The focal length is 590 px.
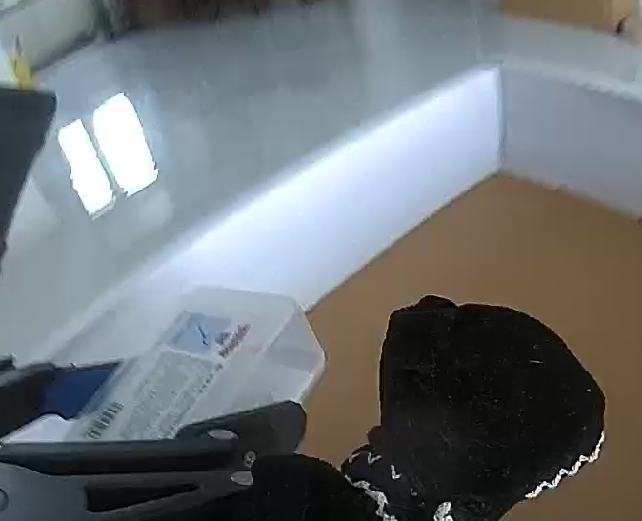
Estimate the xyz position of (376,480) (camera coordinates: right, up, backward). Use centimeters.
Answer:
(1.0, -4.1, -10.3)

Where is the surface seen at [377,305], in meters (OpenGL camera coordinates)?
(0.036, -0.028, -0.372)

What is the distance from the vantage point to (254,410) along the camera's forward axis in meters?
0.169

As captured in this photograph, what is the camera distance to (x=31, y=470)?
0.109 m

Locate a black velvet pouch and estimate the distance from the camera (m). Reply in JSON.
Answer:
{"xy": [441, 467], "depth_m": 0.100}

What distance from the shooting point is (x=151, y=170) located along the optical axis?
2.199 metres

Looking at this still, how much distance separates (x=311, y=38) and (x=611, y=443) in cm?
322.6

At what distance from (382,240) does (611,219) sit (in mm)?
172

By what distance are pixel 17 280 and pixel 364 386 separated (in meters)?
1.770

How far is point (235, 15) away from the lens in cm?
423.6

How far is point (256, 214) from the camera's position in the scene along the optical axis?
32.2cm

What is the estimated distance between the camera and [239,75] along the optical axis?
2893 mm

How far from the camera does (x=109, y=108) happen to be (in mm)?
3101

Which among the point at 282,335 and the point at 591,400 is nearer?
the point at 591,400

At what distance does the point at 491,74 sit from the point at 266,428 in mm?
352

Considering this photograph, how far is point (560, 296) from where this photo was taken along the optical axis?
1.139ft

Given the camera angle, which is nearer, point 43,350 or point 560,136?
point 43,350
